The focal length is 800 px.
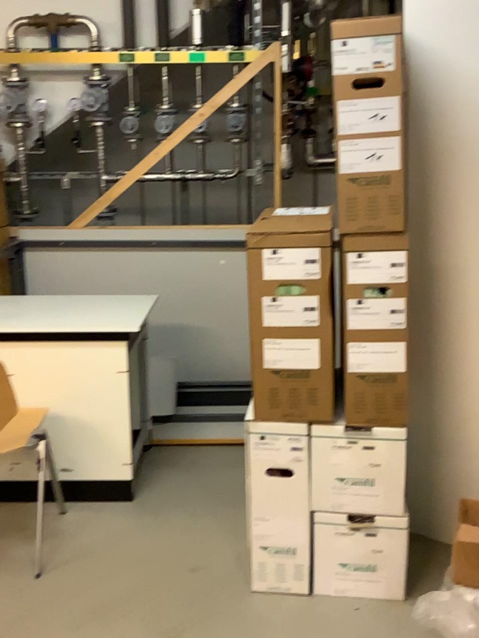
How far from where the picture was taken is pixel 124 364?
134 inches

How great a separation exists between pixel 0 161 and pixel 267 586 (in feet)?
9.83

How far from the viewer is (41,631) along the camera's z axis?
8.39 ft

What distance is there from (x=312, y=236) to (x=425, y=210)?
0.43 m

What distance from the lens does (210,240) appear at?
429 cm

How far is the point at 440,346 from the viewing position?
9.16 ft

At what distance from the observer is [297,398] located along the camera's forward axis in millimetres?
2552

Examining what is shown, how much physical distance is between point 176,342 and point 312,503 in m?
1.94

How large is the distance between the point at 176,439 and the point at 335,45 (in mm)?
2311

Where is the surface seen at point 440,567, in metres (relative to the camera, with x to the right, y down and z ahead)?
(0.71, 0.88, 2.87)

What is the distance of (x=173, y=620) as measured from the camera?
8.55ft

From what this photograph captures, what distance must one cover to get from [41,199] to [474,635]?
3.58 m

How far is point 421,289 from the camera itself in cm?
277

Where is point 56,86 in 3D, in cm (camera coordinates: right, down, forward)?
(-110, -140, 477)

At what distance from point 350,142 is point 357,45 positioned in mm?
279

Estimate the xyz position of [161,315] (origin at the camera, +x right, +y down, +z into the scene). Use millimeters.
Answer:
(-425, -19, 4378)

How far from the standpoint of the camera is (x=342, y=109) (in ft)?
7.56

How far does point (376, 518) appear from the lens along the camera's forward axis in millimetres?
2617
